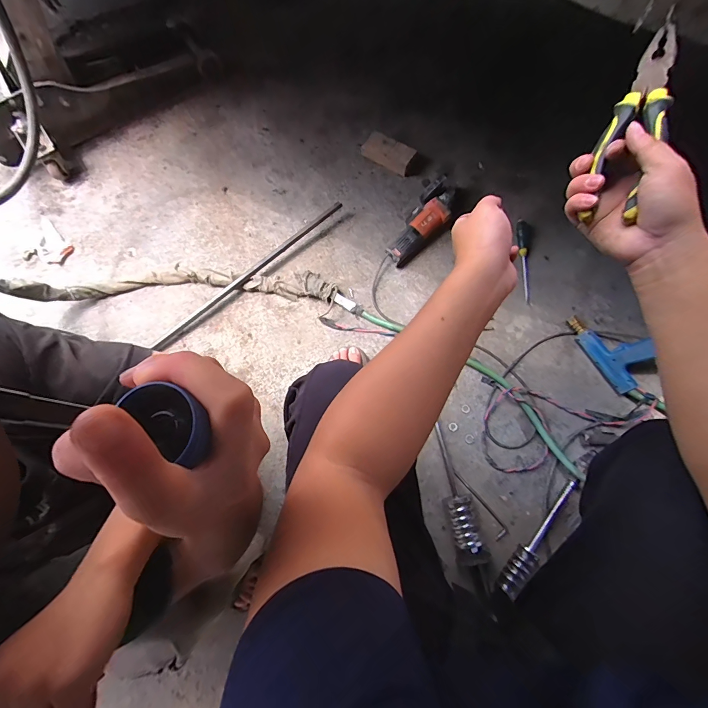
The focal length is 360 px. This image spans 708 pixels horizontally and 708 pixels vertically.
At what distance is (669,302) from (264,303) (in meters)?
0.864

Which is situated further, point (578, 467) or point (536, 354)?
point (536, 354)

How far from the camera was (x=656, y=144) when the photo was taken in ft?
1.097

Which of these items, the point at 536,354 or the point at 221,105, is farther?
the point at 221,105

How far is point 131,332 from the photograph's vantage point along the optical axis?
984 millimetres

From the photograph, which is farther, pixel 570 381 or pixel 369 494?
pixel 570 381

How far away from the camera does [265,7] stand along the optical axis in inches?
60.67

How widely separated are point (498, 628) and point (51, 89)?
166.1 centimetres

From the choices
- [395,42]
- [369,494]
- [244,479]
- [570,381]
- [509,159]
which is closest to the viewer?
[244,479]

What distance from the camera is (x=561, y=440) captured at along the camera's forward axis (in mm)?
871

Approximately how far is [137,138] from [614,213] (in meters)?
1.423

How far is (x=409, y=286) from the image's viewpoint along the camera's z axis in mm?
1016

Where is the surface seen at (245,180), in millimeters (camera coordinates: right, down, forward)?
(-342, -547, 1140)

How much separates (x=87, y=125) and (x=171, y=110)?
10.37 inches

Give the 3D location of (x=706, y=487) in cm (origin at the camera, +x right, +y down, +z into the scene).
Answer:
(33.3, 12.6, 34.1)

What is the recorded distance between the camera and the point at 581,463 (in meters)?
0.831

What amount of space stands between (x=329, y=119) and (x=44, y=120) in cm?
85.7

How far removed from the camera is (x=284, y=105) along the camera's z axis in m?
1.234

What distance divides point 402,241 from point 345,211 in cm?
21.4

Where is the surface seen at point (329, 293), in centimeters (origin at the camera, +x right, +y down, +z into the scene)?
(-6.6, -16.2, 96.9)

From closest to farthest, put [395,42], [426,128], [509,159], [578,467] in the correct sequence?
[578,467] < [509,159] < [426,128] < [395,42]

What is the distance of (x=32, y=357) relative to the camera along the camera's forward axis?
0.400 m

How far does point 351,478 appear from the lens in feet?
0.911
